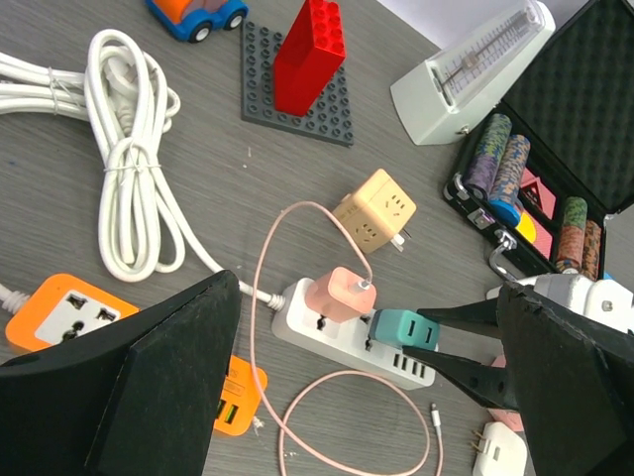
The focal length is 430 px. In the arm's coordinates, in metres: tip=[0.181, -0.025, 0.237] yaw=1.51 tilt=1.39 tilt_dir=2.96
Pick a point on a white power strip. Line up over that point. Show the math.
White power strip: pixel (339, 341)
Spot straight below the gripper: (201, 381)
Offset right in the image ≈ 0.099 m
Offset up in the image ≈ 0.038 m
Image right, in the arm's axes = (cos(yaw), sin(yaw)) = (cos(1.51), sin(1.51)) = (0.061, 0.998)
Image up, in the arm's axes = (-sin(yaw), cos(yaw)) = (-0.998, 0.061)
Move = offset right × image right + offset up × image up = 0.099 × (0.061, 0.998) + 0.038 × (-0.998, 0.061) = (-0.032, 0.101) m
Target = tip + move = (0.181, -0.025) + (-0.032, 0.101) = (0.149, 0.076) m
Length of the move = √((-0.032)² + 0.101²) = 0.106 m
Lined up before moving (within 0.02 m)? 0.106 ≥ 0.02, so no
